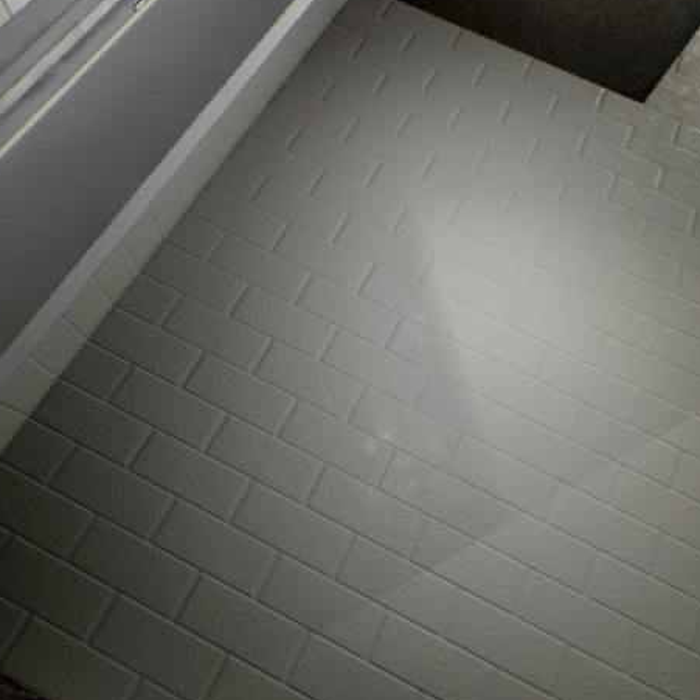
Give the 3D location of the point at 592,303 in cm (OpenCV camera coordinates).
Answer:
(102, -19, 212)

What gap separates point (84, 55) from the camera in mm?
1305

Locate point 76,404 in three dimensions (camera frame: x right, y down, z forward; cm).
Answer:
(-98, 20, 177)

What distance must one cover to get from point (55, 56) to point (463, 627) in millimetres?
2014

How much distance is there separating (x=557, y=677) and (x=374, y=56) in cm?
277

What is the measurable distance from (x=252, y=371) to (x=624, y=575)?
151 centimetres

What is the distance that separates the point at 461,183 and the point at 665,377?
1.19m

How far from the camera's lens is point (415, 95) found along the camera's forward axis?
2.48 metres

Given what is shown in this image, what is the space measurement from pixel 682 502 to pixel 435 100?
81.2 inches

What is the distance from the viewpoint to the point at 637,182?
2.39 m

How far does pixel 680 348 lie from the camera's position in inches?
81.5

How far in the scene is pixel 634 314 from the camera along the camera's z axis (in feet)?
6.94

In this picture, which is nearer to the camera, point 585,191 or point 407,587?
point 407,587

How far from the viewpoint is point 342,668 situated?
1.52 m

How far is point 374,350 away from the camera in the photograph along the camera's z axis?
195cm

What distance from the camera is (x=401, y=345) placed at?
1.97 metres

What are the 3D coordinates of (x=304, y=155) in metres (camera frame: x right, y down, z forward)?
(-0.20, -0.87, 2.28)

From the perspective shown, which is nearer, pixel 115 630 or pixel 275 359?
pixel 115 630

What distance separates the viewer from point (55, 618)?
4.95 ft

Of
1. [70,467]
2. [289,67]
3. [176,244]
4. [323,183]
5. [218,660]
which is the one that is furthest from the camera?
[289,67]

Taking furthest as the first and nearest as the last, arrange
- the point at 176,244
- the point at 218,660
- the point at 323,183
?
the point at 323,183
the point at 176,244
the point at 218,660

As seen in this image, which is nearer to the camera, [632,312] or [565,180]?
[632,312]

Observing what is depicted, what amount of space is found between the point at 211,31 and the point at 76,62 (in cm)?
35
